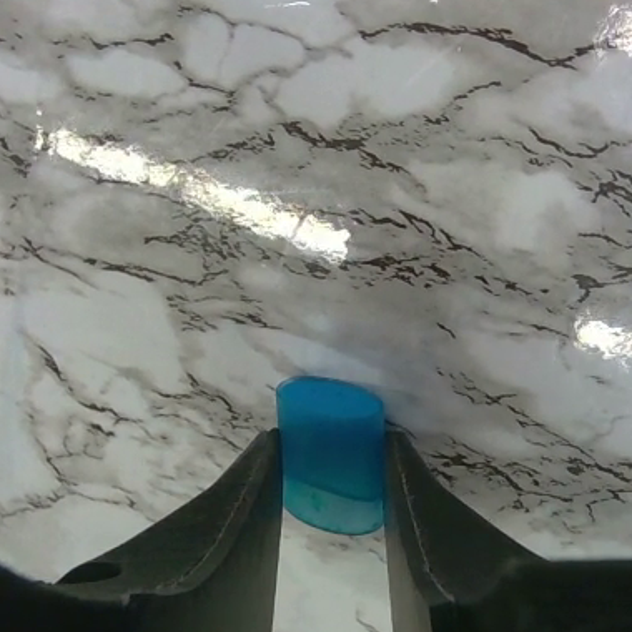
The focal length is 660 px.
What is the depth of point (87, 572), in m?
0.07
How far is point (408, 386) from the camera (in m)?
0.15
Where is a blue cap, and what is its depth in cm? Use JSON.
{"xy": [331, 419], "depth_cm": 13.8}
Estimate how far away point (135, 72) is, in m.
0.13
